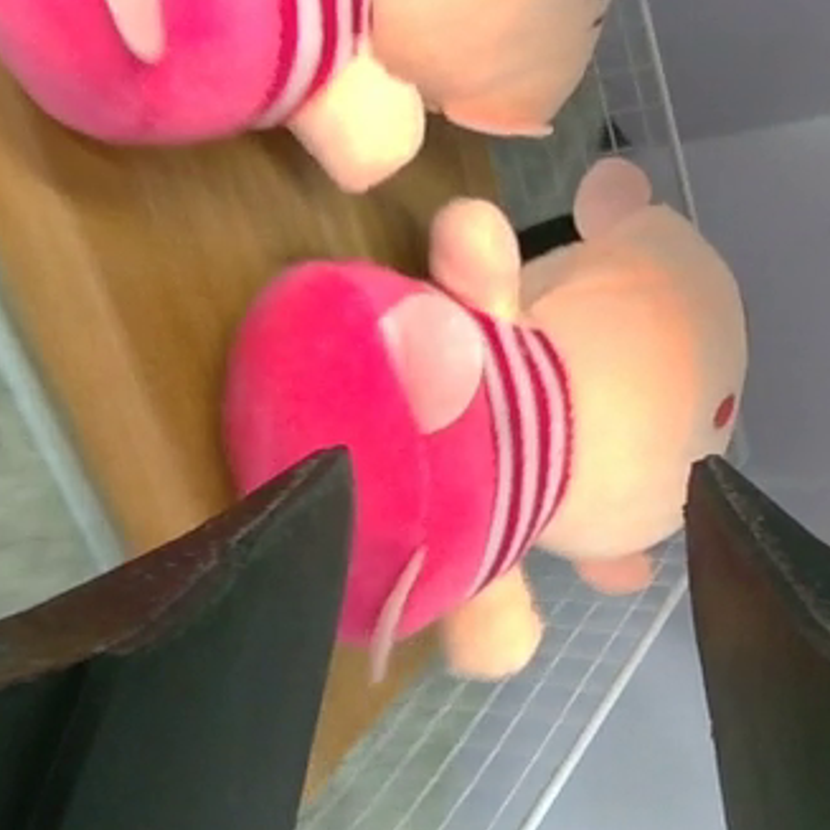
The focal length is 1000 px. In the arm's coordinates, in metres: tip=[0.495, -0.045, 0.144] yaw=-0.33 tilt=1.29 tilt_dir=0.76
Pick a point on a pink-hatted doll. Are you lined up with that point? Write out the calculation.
Pink-hatted doll: at (516, 407)
Going straight down, the gripper lands at: (16, 482)
Offset right in the picture ≈ 0.074 m
Offset up in the picture ≈ 0.019 m
Picture right, in the arm's axes = (cos(yaw), sin(yaw)) = (cos(-0.33), sin(-0.33)) = (0.946, -0.324)
Picture up, in the arm's axes = (-sin(yaw), cos(yaw)) = (0.324, 0.946)
Move = offset right · picture right + offset up · picture up = 0.074 · (0.946, -0.324) + 0.019 · (0.324, 0.946) = (0.076, -0.006) m
Target = tip + move = (0.495, -0.045) + (0.076, -0.006) = (0.571, -0.051) m
Length of the move = √(0.076² + (-0.006)²) = 0.076 m
Lined up (within 0.02 m)? 0.076 ≥ 0.02, so no
